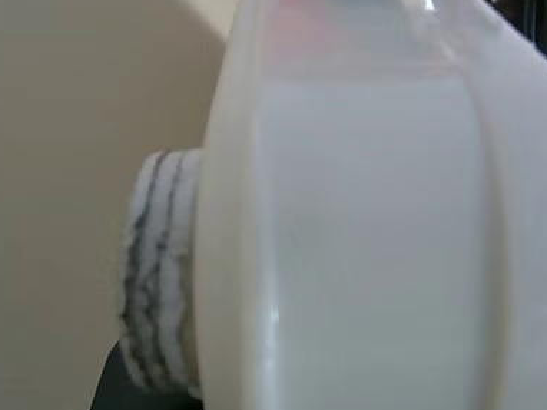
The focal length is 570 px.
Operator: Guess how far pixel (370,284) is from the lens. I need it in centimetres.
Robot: Around 5.8 centimetres.
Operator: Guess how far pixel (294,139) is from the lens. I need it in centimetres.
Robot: Around 6.3 centimetres.
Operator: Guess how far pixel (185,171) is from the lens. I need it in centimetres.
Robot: Around 6.8 centimetres.
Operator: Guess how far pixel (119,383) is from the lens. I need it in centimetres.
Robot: Around 7.4 centimetres.
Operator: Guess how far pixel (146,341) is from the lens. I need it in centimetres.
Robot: Around 6.4 centimetres.
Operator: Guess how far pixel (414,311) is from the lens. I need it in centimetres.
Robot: Around 5.7 centimetres.
